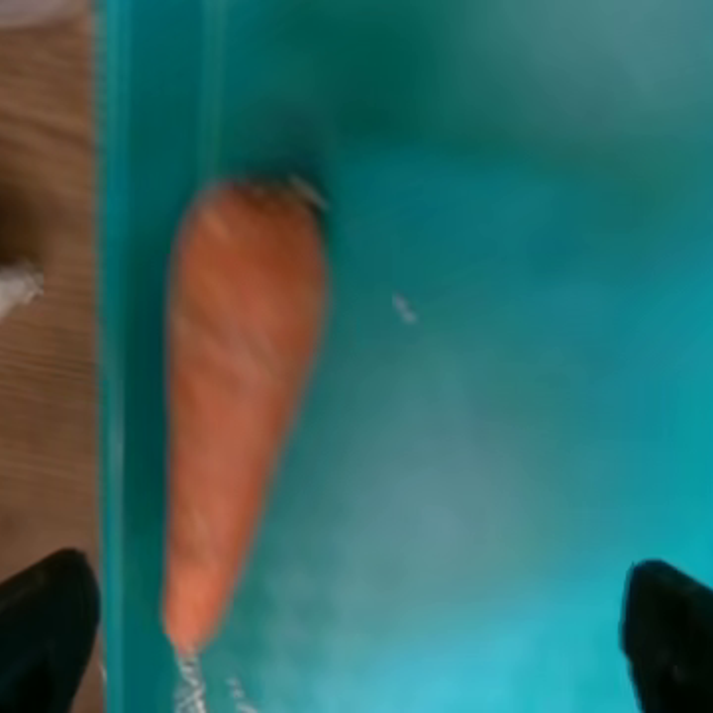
<question>If one sentence says the carrot is not left of centre and another says the carrot is not right of centre, which sentence is wrong, the first or the second?</question>
<answer>the first</answer>
<question>Would cropping away the right half of this picture keep the part of the teal tray at <658, 367> in view?</question>
<answer>no</answer>
